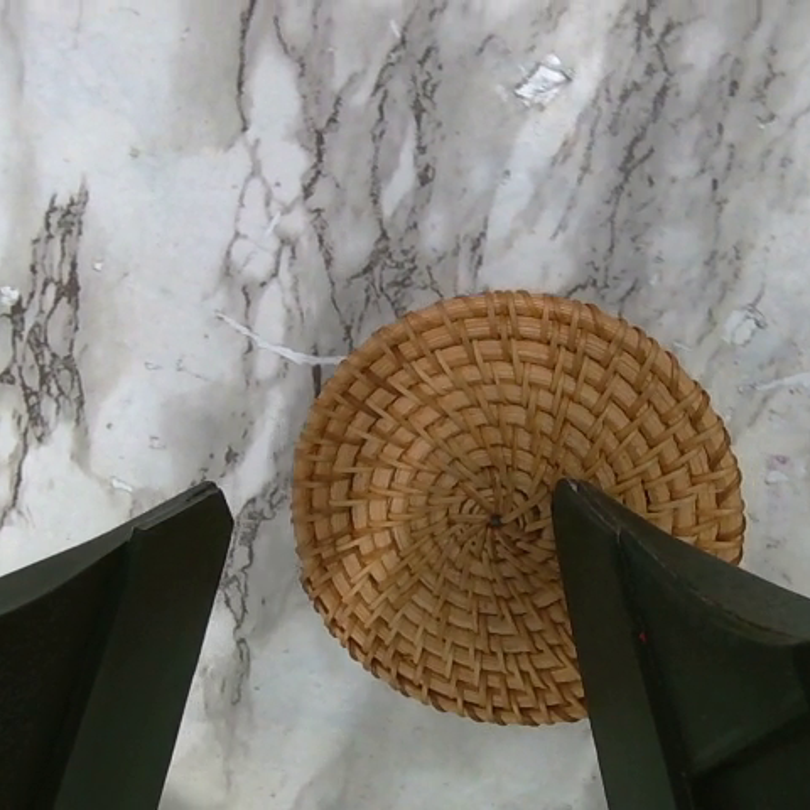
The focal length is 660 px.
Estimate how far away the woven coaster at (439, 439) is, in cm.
15.8
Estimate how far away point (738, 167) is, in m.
0.139
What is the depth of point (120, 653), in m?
0.095
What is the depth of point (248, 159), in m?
0.158
